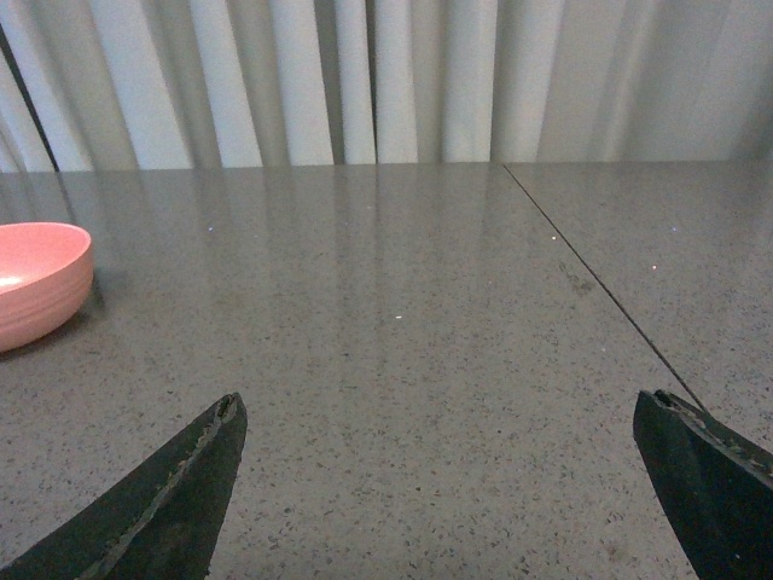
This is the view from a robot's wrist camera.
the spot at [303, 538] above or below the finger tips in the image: Below.
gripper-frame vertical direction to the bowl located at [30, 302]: Down.
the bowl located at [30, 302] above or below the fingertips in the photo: Above.
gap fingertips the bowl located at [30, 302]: 29.8cm.
